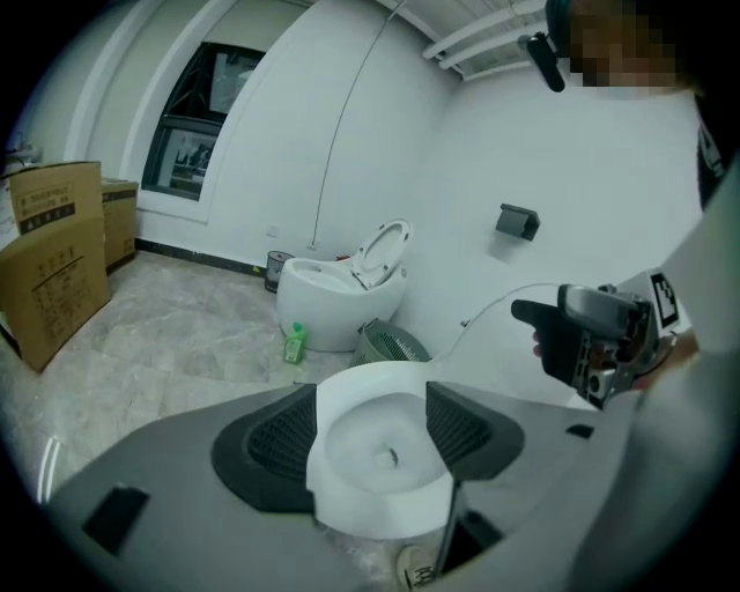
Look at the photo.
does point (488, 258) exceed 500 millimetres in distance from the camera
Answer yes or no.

Yes.

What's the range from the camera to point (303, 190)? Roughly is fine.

About 116 centimetres.

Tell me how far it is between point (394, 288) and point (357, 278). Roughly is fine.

About 24 centimetres.

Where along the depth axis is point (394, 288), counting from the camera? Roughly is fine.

Estimated at 89 centimetres.

